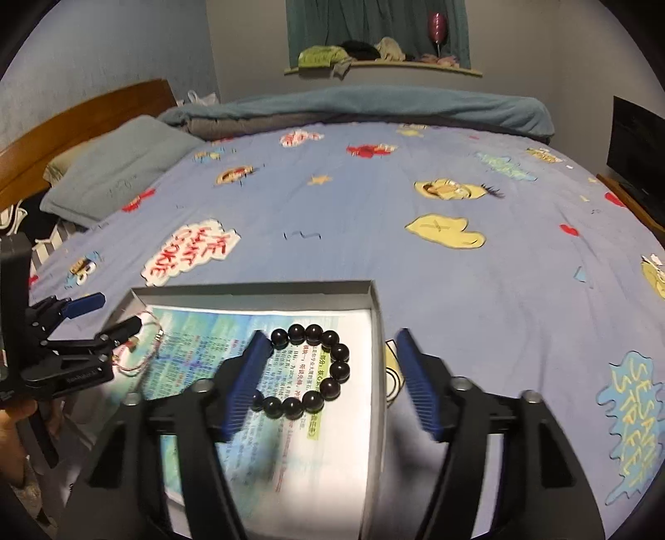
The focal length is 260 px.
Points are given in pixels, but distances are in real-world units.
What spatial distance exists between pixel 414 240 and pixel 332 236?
10.1cm

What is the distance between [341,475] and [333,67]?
226.4cm

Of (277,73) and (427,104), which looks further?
(277,73)

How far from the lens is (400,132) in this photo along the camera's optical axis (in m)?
0.716

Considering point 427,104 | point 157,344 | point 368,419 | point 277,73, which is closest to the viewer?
point 368,419

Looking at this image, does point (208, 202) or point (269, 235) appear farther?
point (208, 202)

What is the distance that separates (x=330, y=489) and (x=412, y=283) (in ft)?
0.632

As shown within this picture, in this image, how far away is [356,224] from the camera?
1.089 ft

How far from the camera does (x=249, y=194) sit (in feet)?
1.527

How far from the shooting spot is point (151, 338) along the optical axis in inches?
8.97

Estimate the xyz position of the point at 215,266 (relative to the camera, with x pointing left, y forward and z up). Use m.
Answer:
(0.147, 0.308, 0.008)

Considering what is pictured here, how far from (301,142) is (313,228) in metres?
0.500

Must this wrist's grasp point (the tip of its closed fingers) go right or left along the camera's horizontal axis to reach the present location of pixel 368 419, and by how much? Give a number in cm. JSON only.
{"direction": "right", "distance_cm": 2.5}

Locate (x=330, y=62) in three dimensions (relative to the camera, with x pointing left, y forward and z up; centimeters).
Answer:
(-1.2, 148.4, 162.2)

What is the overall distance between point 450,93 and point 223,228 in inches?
39.38

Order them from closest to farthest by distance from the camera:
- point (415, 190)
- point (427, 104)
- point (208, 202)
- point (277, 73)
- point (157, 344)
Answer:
point (157, 344)
point (415, 190)
point (208, 202)
point (427, 104)
point (277, 73)

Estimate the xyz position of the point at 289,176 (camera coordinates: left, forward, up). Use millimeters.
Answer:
(84, 508, 202)

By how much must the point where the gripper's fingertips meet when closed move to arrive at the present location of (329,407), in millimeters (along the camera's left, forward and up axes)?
(1, 31, -57)

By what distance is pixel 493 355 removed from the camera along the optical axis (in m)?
0.166

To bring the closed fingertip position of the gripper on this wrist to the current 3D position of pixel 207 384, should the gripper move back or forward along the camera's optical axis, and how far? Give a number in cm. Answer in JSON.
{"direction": "back", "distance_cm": 5.6}

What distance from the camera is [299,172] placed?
51.9 centimetres

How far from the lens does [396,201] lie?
36.8 cm

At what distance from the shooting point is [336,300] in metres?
0.216

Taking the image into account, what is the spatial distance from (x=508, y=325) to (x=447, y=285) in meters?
0.074

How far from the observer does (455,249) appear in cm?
26.7

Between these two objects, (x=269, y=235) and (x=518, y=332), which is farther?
(x=269, y=235)

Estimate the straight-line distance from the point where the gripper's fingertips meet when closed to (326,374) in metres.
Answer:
0.066
